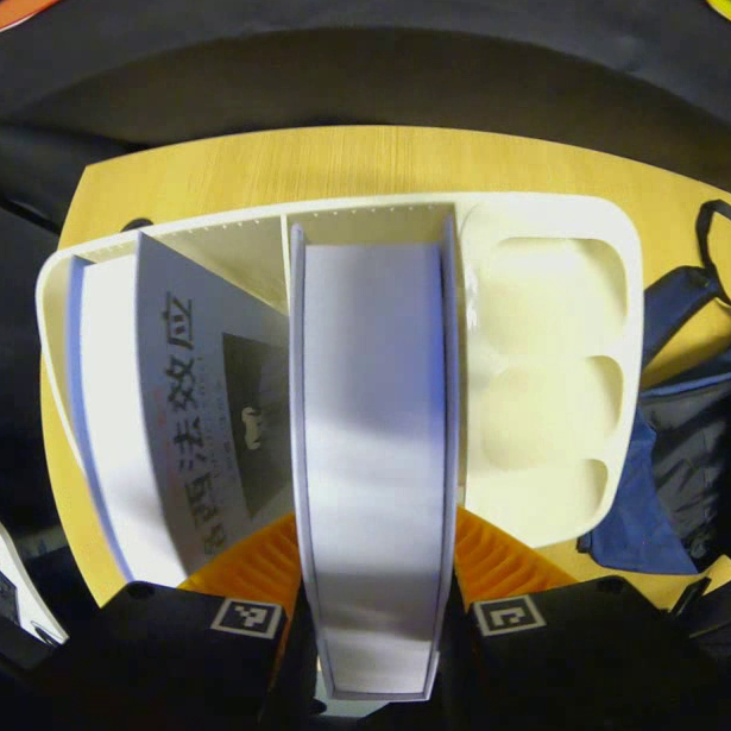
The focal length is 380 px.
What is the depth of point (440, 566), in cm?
8.8
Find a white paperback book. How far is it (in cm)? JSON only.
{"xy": [372, 289], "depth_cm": 9.6}
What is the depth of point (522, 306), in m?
0.17
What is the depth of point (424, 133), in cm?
36.0
